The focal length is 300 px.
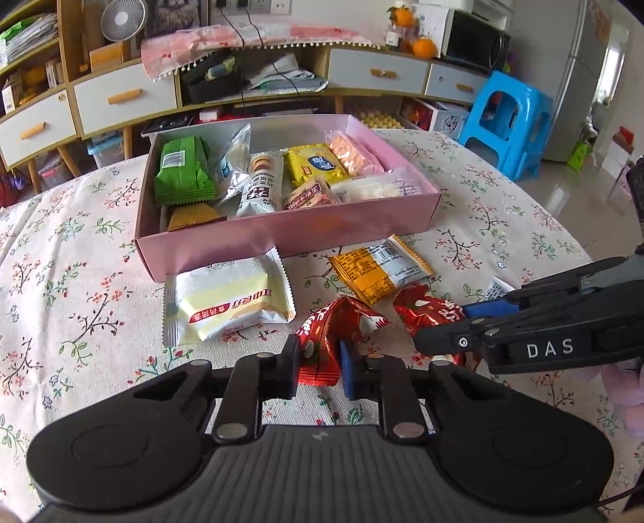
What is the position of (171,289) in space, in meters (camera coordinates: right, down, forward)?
(-0.103, 0.011, 0.191)

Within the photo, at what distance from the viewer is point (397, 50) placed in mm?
946

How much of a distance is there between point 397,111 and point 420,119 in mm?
195

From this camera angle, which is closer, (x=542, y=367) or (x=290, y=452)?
(x=290, y=452)

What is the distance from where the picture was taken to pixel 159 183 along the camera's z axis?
225mm

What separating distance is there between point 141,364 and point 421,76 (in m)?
1.377

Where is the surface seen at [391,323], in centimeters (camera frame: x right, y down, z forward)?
(5.1, 3.5, 20.3)

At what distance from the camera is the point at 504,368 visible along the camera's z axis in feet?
0.339

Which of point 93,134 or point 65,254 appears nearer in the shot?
point 65,254

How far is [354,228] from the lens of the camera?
0.238 meters

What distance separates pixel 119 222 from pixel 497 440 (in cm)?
31.7

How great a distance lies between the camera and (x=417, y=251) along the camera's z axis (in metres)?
0.257

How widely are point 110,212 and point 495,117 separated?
1.725m

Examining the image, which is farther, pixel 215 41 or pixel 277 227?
pixel 215 41

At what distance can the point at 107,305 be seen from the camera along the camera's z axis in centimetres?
18.4

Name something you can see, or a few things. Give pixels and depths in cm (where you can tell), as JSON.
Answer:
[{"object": "pink box", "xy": [282, 237], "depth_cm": 21.6}, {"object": "white-and-yellow packet", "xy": [230, 306], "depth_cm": 18.2}, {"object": "orange-and-white packet", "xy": [378, 270], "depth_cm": 21.9}, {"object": "blue stool", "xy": [511, 121]}]

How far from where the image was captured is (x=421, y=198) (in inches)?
9.45

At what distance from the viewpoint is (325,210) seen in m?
0.211
